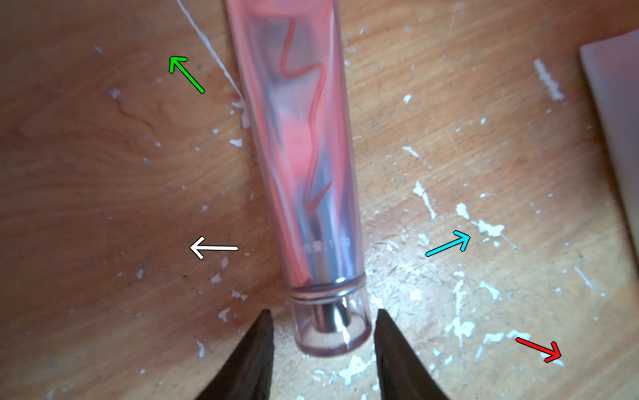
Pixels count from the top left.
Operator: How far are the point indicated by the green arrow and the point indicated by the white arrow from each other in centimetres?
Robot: 8.0 centimeters
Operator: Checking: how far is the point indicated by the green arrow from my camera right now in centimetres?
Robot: 10.0 centimeters
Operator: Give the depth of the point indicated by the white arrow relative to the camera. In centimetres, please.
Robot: 10.3 centimeters
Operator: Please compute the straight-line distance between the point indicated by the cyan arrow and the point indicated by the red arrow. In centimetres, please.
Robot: 9.6 centimeters
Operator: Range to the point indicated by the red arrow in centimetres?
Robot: 13.7 centimeters
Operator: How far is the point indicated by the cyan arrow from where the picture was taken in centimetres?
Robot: 12.5 centimeters
